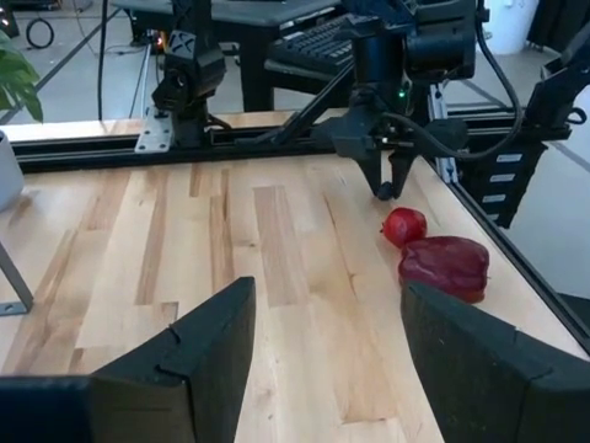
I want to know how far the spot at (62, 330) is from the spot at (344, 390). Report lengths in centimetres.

26.1

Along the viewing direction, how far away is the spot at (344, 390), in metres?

0.321

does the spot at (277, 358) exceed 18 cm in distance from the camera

Yes.

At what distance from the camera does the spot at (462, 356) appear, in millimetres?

75

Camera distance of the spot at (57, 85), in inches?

125.3

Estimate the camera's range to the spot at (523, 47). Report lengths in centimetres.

412.0

